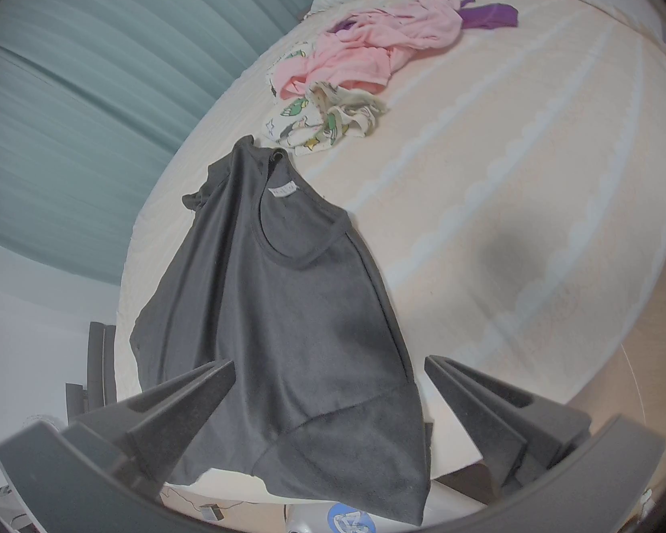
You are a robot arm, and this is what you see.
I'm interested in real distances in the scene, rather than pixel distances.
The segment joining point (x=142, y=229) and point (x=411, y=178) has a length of 115 centimetres.
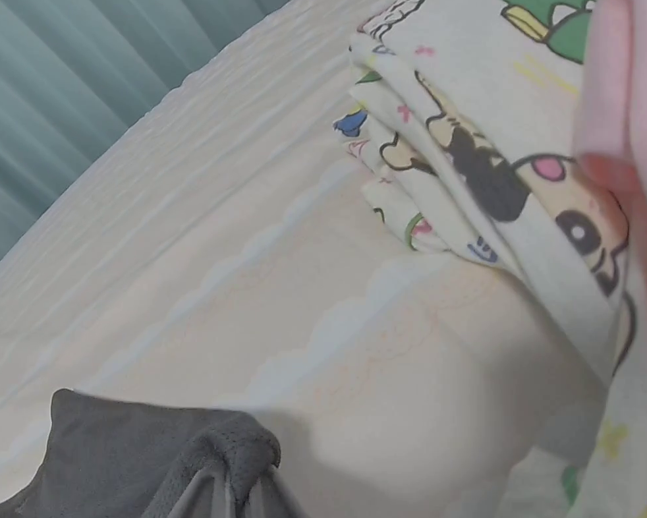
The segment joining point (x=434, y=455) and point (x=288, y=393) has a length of 5 centimetres.
